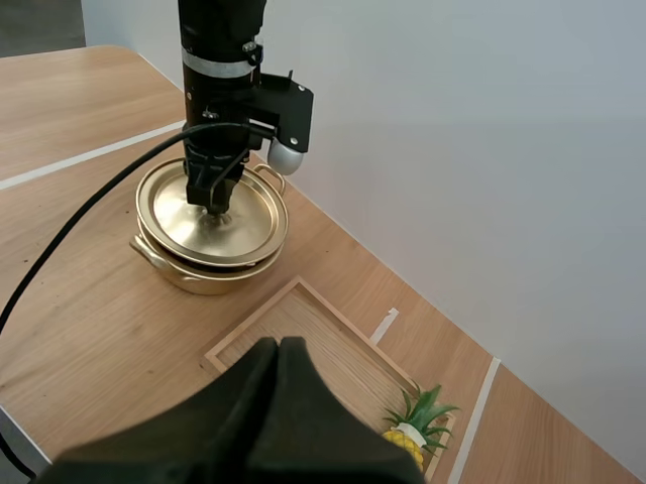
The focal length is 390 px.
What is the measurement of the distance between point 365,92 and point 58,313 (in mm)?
427

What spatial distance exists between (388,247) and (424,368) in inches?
7.16

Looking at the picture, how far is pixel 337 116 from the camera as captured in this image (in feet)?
1.753

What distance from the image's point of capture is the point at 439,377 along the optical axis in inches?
20.59

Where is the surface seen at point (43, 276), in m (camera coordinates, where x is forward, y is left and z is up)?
(0.406, 0.296, -0.032)

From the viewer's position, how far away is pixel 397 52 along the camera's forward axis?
449 mm

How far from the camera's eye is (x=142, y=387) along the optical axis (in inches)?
14.94

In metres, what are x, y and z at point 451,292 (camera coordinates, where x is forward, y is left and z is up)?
(0.571, -0.184, -0.069)

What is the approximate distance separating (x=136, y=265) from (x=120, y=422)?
0.574 feet

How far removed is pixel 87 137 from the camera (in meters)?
0.541

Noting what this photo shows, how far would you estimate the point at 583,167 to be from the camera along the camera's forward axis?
40.2 centimetres

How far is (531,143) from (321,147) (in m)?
0.279

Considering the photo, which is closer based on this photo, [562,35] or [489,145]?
[562,35]

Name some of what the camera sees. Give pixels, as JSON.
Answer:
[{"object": "fruit", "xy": [404, 444]}, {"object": "tray", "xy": [253, 336]}]

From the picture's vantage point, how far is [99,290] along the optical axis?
16.54 inches

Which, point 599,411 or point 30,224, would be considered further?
point 599,411

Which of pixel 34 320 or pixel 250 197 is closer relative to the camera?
pixel 34 320

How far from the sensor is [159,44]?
658 mm
